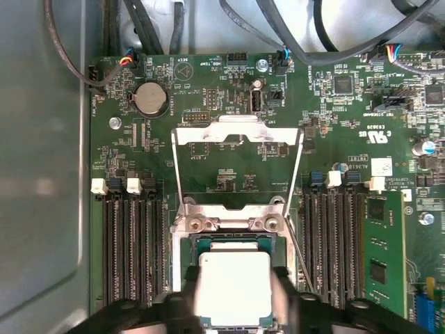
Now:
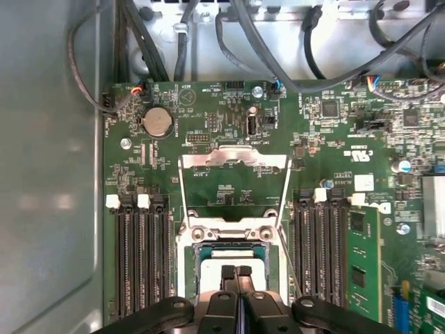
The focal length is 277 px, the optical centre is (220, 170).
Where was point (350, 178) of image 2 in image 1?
[366, 162]
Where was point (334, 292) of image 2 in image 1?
[349, 290]
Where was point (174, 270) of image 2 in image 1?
[168, 265]
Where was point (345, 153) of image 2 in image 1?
[360, 134]
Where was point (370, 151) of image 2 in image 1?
[389, 131]
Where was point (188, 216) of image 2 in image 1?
[184, 203]
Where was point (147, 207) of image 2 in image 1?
[137, 192]
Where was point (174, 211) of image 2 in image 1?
[169, 199]
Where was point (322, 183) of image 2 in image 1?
[335, 166]
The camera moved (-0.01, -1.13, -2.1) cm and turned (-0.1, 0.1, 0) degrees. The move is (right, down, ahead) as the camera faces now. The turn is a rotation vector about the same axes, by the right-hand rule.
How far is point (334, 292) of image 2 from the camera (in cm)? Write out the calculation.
Same point in image 1: (349, 290)
Lens distortion: small
Corrected for the turn = (349, 290) rotated by (0.1, -0.1, 0) degrees = (348, 289)
Parallax in x = 348 - 334 = 14 px
Pixels from centre = 348 - 220 = 128 px
Depth = (focal length × move right - pixels from centre × move ahead) / parallax = (277 × (-0.01) - 128 × (-2.1)) / 14 = (-2.77 - (-268.8)) / 14 = 266.03 / 14 = 19.0 cm
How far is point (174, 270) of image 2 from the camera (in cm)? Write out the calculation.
Same point in image 1: (168, 265)
Lens distortion: small
Corrected for the turn = (168, 265) rotated by (0.1, -0.1, 0) degrees = (168, 264)
Parallax in x = 168 - 174 = -6 px, too small to triangulate
Depth by eye ≈ 19.1 cm
